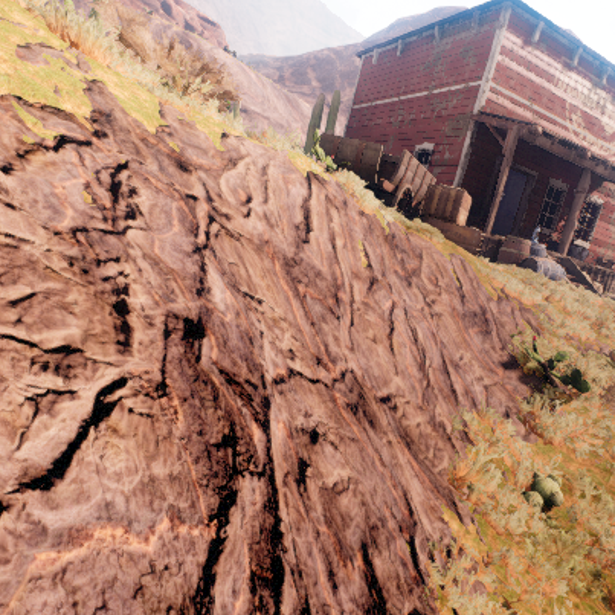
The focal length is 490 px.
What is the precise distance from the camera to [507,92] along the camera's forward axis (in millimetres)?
13553

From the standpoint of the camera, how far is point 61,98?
9.14 feet

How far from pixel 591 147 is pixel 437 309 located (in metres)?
13.7

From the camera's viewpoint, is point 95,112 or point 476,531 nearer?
point 95,112

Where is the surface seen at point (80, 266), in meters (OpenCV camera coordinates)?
(-0.78, -0.14, 1.78)

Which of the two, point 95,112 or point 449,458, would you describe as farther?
point 449,458

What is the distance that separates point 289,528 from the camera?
1955 mm

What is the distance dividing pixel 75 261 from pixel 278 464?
1.14m

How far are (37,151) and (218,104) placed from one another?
279 centimetres

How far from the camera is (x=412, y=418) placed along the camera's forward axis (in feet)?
13.0

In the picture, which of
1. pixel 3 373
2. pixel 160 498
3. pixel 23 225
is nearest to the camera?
pixel 3 373

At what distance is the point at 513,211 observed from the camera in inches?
954

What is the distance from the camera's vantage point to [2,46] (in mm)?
2816

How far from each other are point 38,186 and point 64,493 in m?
1.24

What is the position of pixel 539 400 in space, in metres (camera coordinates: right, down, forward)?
(2.57, 1.03, 5.16)

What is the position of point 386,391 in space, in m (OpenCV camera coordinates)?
(0.66, 0.68, 3.90)

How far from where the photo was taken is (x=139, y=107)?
142 inches

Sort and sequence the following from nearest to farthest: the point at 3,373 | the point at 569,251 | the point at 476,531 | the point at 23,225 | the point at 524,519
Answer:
the point at 3,373, the point at 23,225, the point at 476,531, the point at 524,519, the point at 569,251

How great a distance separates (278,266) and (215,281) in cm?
101

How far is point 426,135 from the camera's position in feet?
50.3

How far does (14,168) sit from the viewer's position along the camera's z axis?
1.96 metres

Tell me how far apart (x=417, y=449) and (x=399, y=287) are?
2.00m

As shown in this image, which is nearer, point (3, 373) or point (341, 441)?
point (3, 373)
